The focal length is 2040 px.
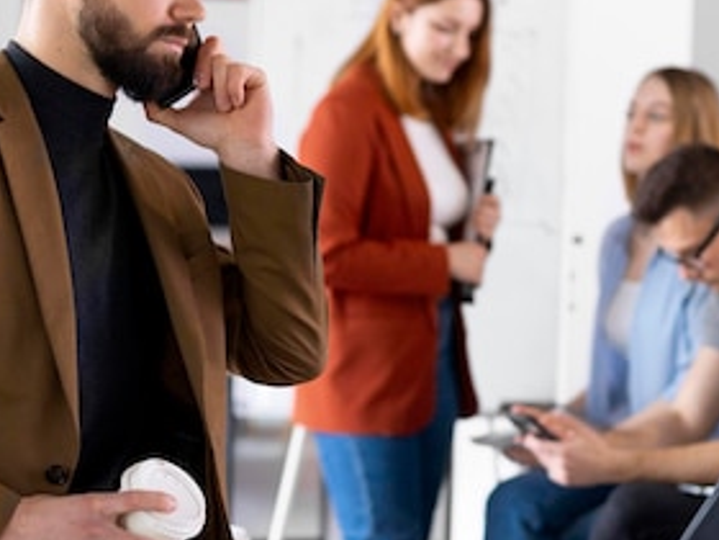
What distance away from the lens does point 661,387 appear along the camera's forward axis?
4274 millimetres

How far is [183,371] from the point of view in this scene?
217 cm

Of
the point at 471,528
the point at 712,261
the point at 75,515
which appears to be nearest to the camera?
the point at 75,515

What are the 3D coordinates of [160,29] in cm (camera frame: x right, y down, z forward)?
(-20, -25, 209)

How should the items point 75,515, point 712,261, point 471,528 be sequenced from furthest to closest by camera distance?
point 471,528
point 712,261
point 75,515

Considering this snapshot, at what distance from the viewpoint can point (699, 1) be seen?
10604mm

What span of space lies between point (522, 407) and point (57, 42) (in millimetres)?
2032

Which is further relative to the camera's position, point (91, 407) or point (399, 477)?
point (399, 477)

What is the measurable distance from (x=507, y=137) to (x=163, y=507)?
13.0ft

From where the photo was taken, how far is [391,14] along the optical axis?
13.1 ft

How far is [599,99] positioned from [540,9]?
1.84 feet

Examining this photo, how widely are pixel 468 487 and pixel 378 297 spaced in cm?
141

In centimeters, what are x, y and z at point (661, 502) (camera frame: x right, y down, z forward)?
(56, 43, 377)

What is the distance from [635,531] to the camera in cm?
375

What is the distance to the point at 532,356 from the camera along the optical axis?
6105mm

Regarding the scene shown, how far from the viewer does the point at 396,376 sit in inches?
156

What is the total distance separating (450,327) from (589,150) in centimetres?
222

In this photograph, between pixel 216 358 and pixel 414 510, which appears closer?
pixel 216 358

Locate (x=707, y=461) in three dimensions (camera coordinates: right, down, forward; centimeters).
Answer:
(64, 35, 374)

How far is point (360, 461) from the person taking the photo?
397cm

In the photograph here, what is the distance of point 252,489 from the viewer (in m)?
7.37

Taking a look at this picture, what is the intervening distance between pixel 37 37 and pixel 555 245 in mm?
3920
